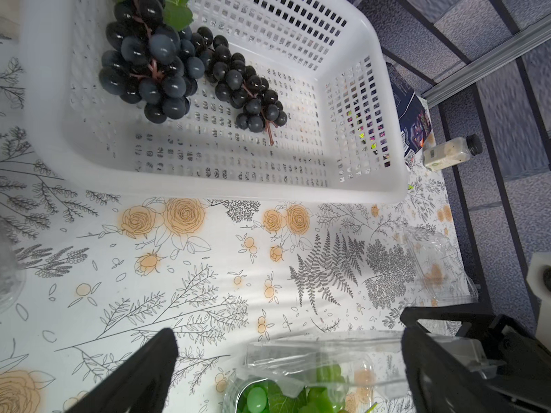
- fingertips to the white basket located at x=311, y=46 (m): 0.37
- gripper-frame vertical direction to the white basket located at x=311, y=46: up
